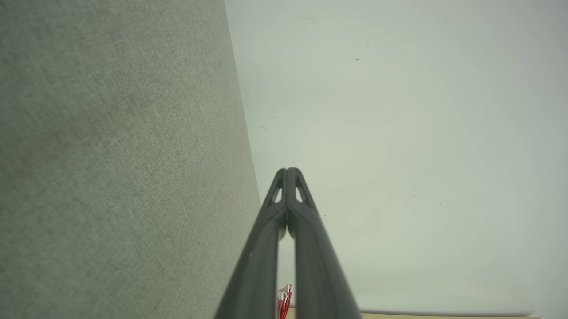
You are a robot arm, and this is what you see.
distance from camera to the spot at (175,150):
21 cm
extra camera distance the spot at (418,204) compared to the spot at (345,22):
20 cm
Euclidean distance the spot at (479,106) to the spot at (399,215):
36 cm
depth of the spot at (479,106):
50 cm
